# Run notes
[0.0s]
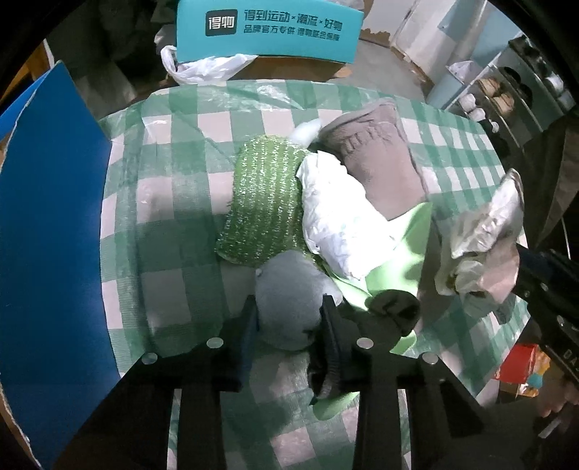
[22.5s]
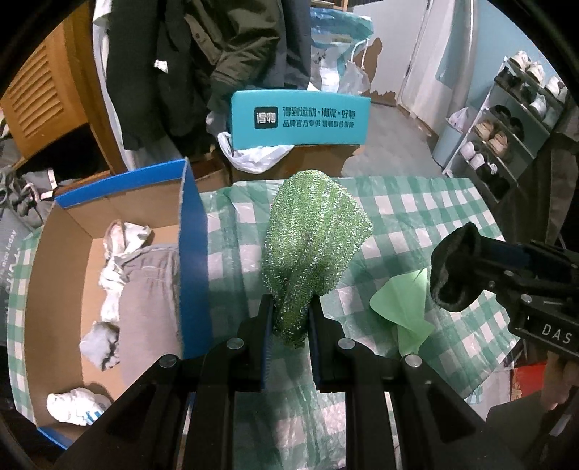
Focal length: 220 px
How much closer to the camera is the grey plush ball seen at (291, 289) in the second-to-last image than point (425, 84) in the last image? 101.1 cm
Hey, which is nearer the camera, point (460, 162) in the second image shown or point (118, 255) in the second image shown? point (118, 255) in the second image shown
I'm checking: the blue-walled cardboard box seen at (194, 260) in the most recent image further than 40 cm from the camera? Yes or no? no
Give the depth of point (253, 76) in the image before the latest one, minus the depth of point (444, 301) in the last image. 23.1 cm
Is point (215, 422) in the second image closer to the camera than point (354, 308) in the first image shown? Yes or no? yes
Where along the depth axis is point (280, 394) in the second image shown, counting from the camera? about 19.2 cm
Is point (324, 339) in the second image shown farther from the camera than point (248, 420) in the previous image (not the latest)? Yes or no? no
